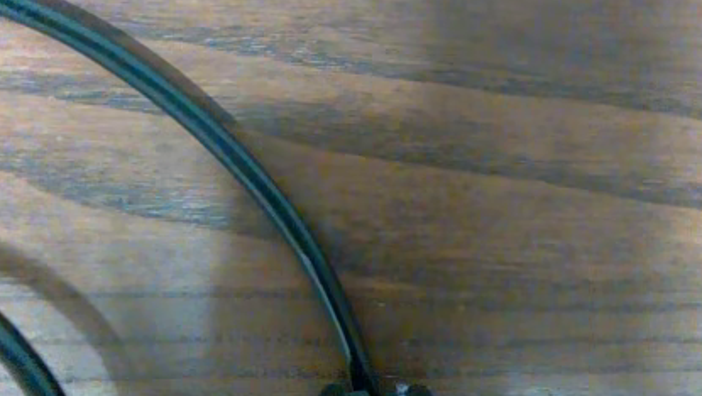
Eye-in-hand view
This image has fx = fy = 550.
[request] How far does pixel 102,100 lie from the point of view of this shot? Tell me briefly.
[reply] Roughly 9.1 centimeters from the viewpoint.
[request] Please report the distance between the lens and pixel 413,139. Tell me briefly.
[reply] Roughly 9.0 centimeters from the viewpoint.
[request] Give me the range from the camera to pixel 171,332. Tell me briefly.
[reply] About 9.3 centimeters from the camera.
